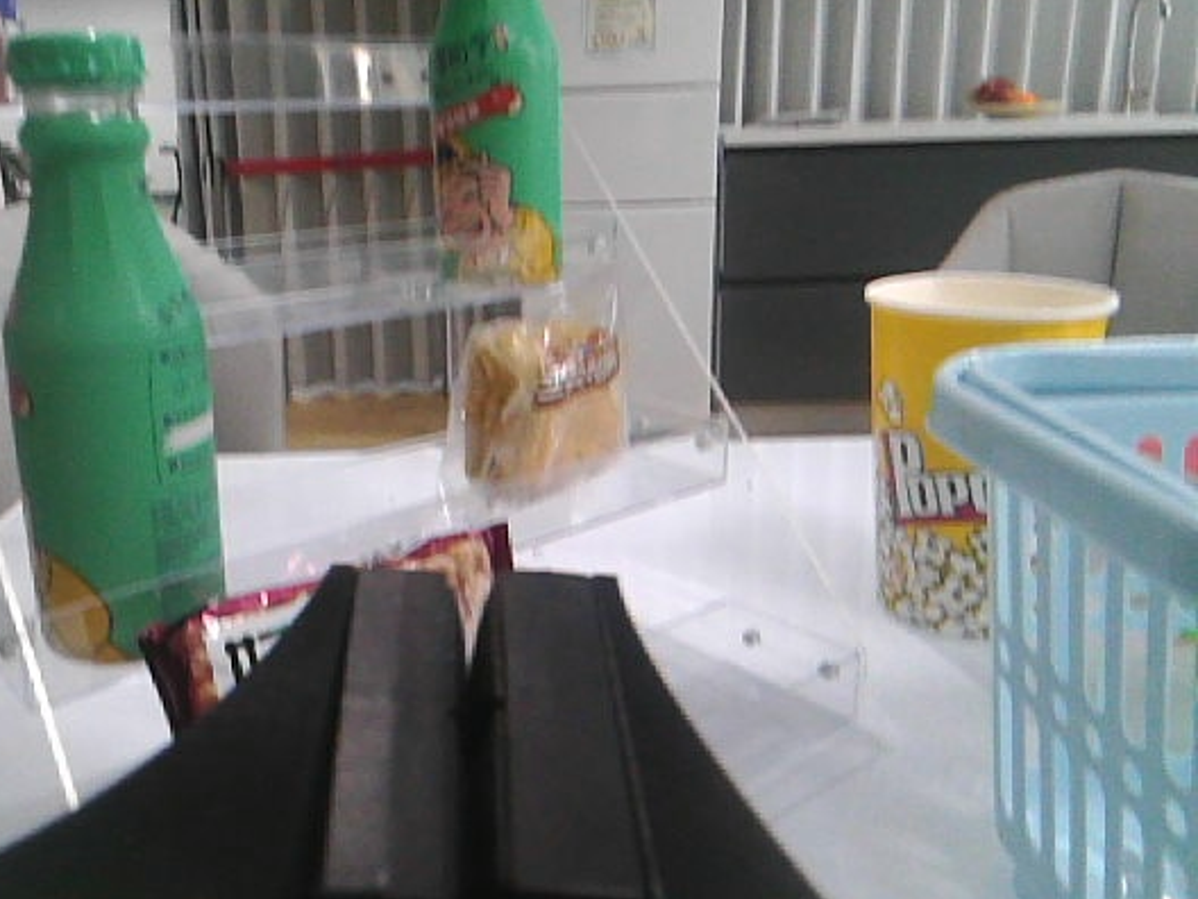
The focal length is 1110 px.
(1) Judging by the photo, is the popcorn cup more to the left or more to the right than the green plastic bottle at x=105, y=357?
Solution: Right
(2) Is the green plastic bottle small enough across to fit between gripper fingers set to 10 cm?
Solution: Yes
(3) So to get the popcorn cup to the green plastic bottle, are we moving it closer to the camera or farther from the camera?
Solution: Closer
